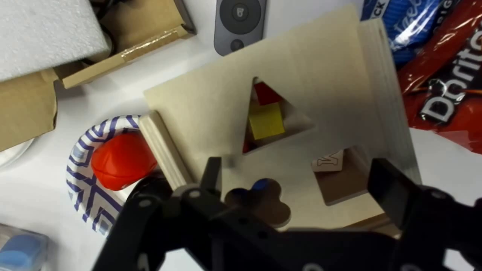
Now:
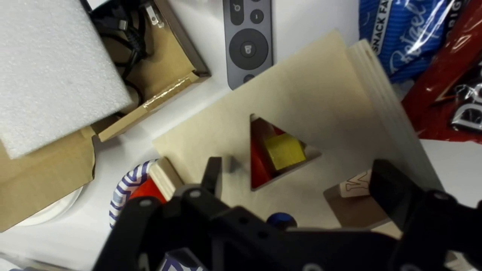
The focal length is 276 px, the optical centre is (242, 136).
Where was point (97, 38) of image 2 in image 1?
out of view
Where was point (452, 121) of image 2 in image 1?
[422, 110]
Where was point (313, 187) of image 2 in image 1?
[302, 157]
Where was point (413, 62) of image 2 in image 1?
[399, 51]
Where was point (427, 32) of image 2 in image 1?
[417, 24]
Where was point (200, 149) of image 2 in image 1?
[196, 107]
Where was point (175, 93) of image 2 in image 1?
[158, 46]
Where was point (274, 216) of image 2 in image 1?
[261, 181]
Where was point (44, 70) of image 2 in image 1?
out of view
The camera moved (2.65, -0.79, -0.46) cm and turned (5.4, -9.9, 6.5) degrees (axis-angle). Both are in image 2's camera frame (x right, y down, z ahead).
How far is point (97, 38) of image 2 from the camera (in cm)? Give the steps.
Same point in image 1: out of view, so can't triangulate
Depth ~ 25.1 cm
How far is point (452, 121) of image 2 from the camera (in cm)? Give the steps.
Same point in image 1: (422, 110)
Lens distortion: small
Corrected for the turn = (422, 110) rotated by (-5.4, 9.9, -6.5) degrees = (494, 108)
Parallax in x = 494 - 452 = 42 px
Pixels from centre = 494 - 242 = 252 px
Depth = (focal length * move right - pixels from centre * move ahead) / parallax = (276 * 2.65 - 252 * (-0.46)) / 42 = (731.4 - (-115.92)) / 42 = 847.32 / 42 = 20.2 cm
